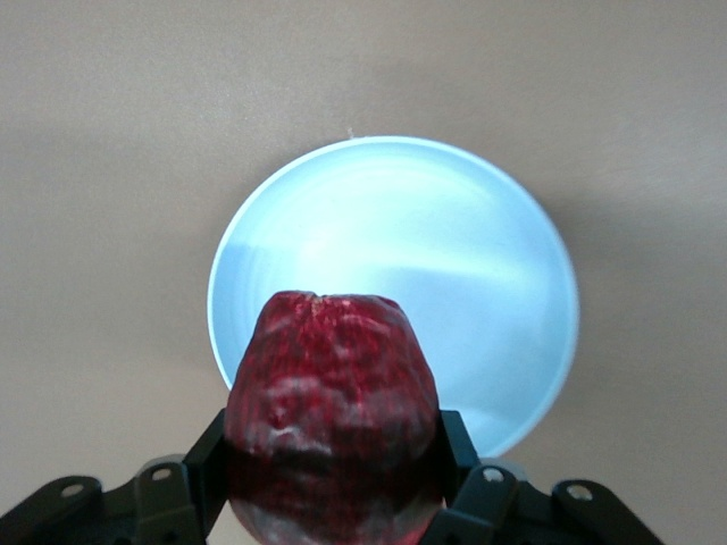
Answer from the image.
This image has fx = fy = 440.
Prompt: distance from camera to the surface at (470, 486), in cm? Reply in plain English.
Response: The range from the camera to the surface at (470, 486) is 10.7 cm.

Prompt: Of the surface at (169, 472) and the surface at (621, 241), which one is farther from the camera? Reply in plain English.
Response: As for the surface at (621, 241) and the surface at (169, 472), the farther away is the surface at (621, 241).

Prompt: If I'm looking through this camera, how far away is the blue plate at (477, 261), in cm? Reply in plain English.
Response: The estimated depth of the blue plate at (477, 261) from the camera is 24.2 cm.

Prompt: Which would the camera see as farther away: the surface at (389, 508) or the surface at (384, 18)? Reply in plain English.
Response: Between the surface at (389, 508) and the surface at (384, 18), the more distant from the lens is the surface at (384, 18).

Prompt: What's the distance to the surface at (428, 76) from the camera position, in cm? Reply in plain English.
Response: In camera coordinates, the surface at (428, 76) has a depth of 23.0 cm.

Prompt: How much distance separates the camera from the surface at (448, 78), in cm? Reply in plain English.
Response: From the lens, the surface at (448, 78) is about 23.0 cm away.

